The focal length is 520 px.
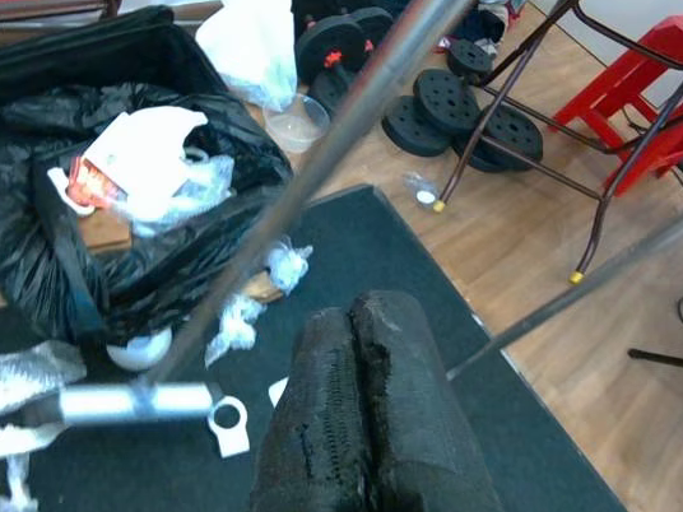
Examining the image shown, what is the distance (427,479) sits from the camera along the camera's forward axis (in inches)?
2.54

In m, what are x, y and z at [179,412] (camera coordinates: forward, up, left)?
(0.672, -0.203, 0.211)

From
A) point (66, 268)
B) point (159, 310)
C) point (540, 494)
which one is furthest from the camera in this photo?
point (540, 494)

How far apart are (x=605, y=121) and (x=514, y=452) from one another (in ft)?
3.464

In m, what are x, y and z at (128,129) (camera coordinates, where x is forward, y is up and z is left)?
(0.751, 0.189, 0.318)

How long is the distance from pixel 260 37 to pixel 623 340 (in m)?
1.097

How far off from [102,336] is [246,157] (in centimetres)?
35.9

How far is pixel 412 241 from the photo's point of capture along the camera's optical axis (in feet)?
3.699

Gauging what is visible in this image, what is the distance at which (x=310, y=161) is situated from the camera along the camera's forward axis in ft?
0.958

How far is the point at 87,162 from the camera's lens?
748 millimetres

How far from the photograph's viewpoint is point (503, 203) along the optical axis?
1338 millimetres

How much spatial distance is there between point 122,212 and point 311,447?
2.493ft

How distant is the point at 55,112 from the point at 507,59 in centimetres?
100.4

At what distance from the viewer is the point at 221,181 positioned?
2.613 feet

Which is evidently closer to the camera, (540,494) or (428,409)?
(428,409)

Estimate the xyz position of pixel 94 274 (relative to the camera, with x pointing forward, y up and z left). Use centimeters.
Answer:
(63.4, -2.3, 30.7)

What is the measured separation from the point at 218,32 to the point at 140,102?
35.5 centimetres

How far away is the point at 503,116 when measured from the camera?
1.367 metres

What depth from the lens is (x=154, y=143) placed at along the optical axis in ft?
2.493

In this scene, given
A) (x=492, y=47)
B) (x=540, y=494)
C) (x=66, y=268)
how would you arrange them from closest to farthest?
(x=66, y=268) → (x=540, y=494) → (x=492, y=47)

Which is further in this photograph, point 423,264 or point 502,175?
point 502,175

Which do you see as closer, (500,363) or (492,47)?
(500,363)

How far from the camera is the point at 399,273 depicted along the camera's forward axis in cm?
106.6
